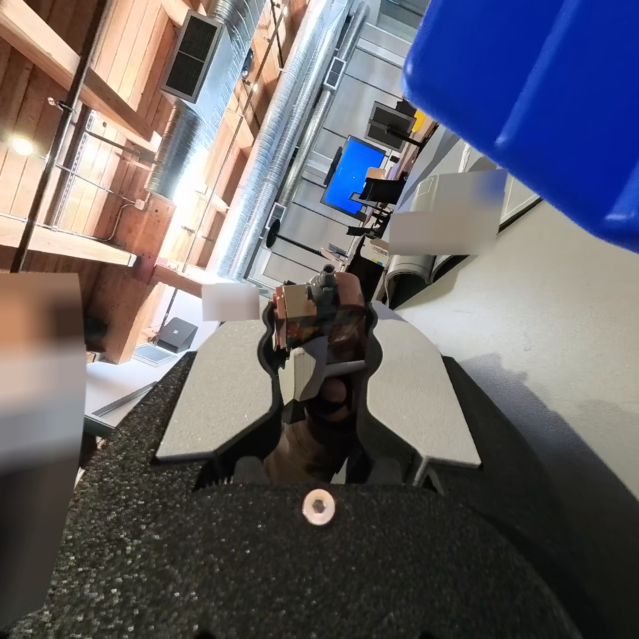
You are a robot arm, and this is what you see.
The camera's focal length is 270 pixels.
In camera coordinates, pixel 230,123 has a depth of 417 cm.
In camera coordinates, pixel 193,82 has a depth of 228 cm.
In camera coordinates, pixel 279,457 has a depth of 31 cm.
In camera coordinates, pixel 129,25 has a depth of 240 cm.
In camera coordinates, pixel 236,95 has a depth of 392 cm.
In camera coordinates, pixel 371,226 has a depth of 494 cm.
